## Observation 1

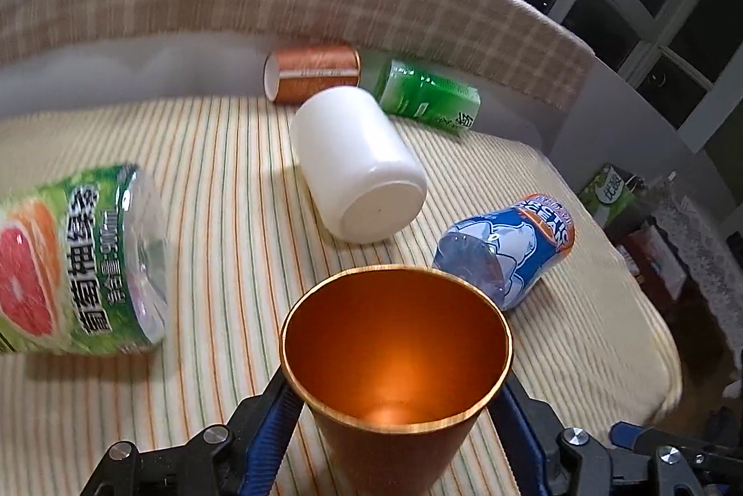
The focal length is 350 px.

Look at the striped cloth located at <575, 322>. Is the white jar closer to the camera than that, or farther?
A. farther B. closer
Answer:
B
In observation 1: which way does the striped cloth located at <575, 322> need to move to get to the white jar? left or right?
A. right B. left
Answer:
B
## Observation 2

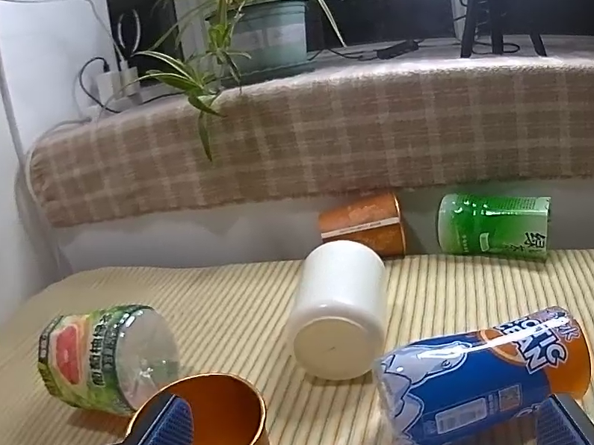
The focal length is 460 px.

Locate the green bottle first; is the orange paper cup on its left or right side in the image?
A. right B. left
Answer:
B
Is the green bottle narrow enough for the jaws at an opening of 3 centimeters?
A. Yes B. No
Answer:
B
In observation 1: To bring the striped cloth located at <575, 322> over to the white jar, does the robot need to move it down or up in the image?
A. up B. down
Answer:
A
